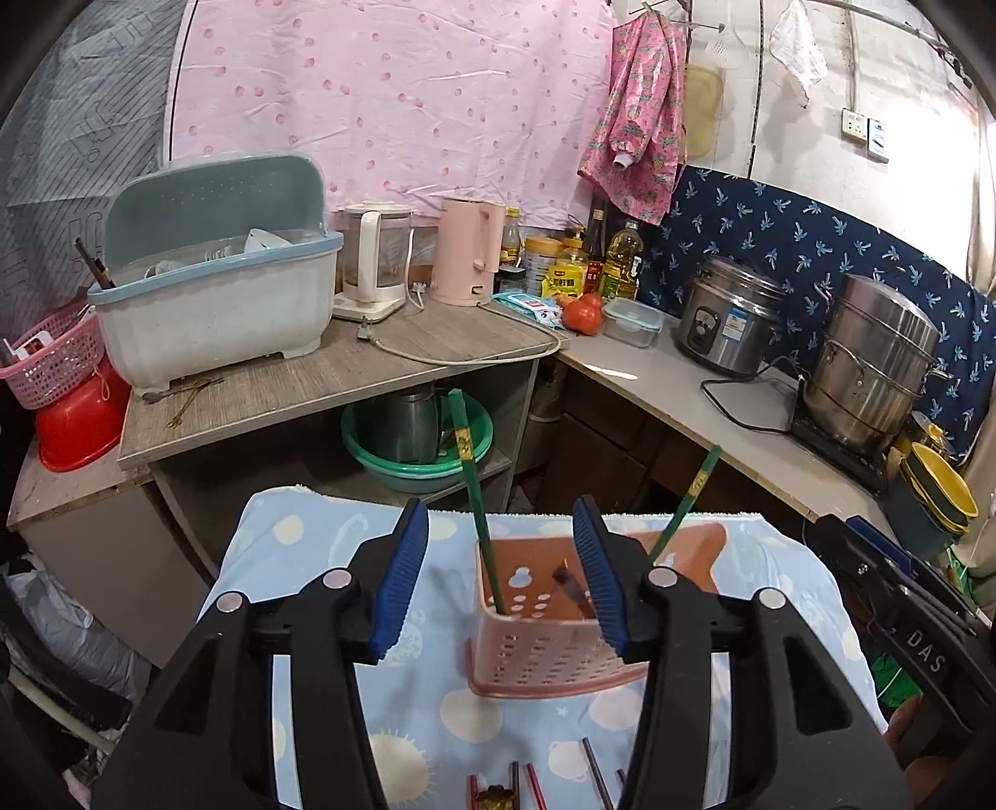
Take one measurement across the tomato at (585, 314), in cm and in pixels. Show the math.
Actual size ~ 9.9 cm
Edges: (561, 314), (602, 314)
Apparent size = 602 - 561 = 41 px
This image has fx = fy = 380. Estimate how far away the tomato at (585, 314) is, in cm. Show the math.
Depth = focal length * actual size / apparent size = 380 * 9.9 / 41 = 91.8 cm
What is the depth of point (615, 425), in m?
0.867
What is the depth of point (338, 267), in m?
0.724
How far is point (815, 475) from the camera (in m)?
0.522
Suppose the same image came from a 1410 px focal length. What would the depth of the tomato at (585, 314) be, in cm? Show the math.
Depth = focal length * actual size / apparent size = 1410 * 9.9 / 41 = 340.5 cm
